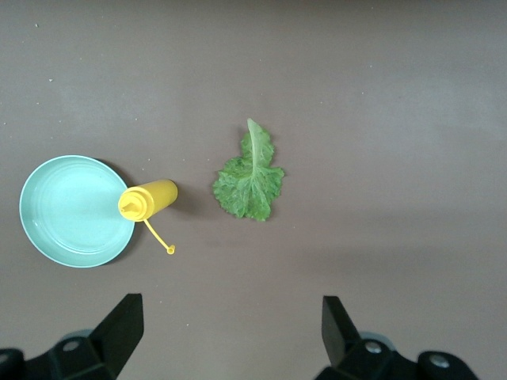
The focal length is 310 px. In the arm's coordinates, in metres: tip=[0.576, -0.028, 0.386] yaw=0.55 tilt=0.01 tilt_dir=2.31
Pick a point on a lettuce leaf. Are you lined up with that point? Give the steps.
Lettuce leaf: at (247, 186)
Where the gripper would land: (247, 201)
Offset right in the picture ≈ 0.001 m
Offset up in the picture ≈ 0.028 m
Picture right, in the arm's axes = (cos(yaw), sin(yaw)) = (cos(0.55), sin(0.55)) = (0.853, 0.523)
Picture up, in the arm's axes = (-sin(yaw), cos(yaw)) = (-0.523, 0.853)
Move = offset right · picture right + offset up · picture up = 0.001 · (0.853, 0.523) + 0.028 · (-0.523, 0.853) = (-0.014, 0.024) m
New position = tip + move = (0.576, -0.028) + (-0.014, 0.024) = (0.562, -0.004) m
Distance to move = √((-0.014)² + 0.024²) = 0.028 m
Lined up (within 0.02 m)? 0.028 ≥ 0.02, so no
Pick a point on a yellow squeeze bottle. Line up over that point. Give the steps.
Yellow squeeze bottle: at (141, 201)
Where the gripper would land: (247, 201)
Offset right in the picture ≈ -0.134 m
Offset up in the picture ≈ 0.023 m
Picture right, in the arm's axes = (cos(yaw), sin(yaw)) = (cos(0.55), sin(0.55)) = (0.853, 0.523)
Picture up, in the arm's axes = (-sin(yaw), cos(yaw)) = (-0.523, 0.853)
Move = offset right · picture right + offset up · picture up = -0.134 · (0.853, 0.523) + 0.023 · (-0.523, 0.853) = (-0.126, -0.050) m
New position = tip + move = (0.576, -0.028) + (-0.126, -0.050) = (0.450, -0.078) m
Distance to move = √((-0.126)² + (-0.050)²) = 0.136 m
Already lined up (within 0.02 m)? 0.136 ≥ 0.02, so no
